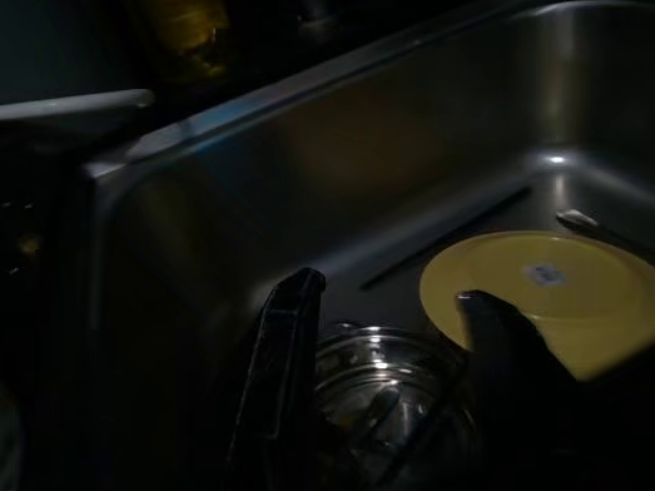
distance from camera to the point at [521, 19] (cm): 45.9
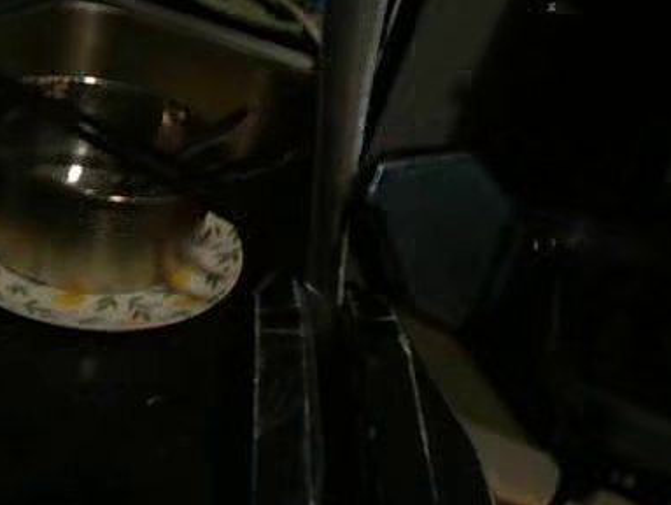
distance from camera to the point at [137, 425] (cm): 31.7
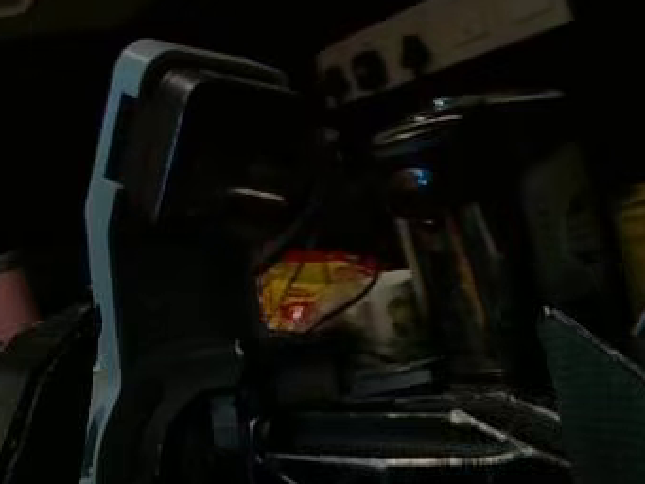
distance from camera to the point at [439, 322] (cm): 61.7
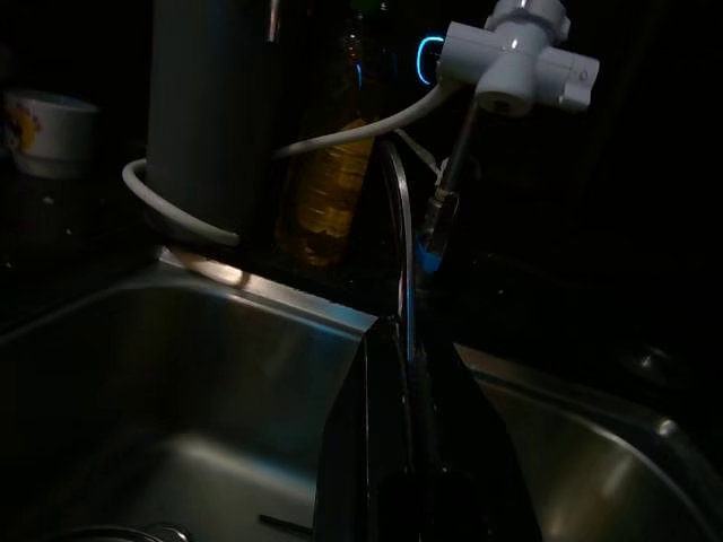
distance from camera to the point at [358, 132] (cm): 36.0
